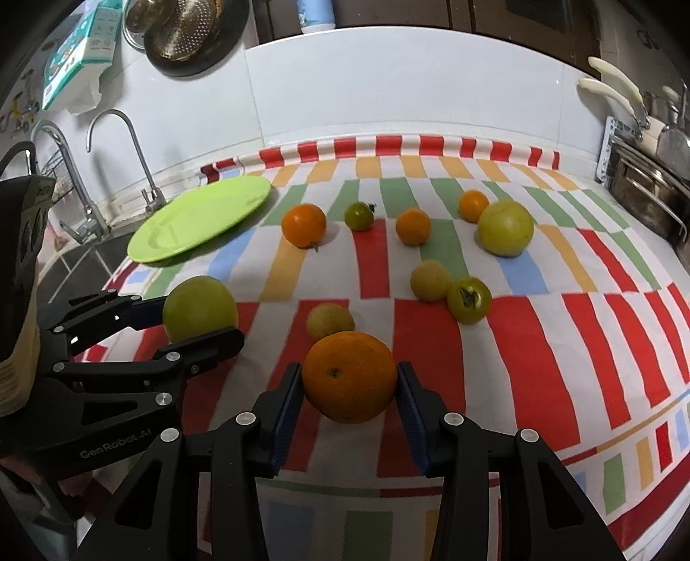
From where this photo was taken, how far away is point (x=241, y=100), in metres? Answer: 0.36 metres from the camera.
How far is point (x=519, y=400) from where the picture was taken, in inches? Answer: Maybe 5 inches.
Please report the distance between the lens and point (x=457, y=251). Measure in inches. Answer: 9 inches.
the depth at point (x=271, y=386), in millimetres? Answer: I'd estimate 148 millimetres.
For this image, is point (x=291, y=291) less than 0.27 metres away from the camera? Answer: Yes
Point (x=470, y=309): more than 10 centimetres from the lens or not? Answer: Yes
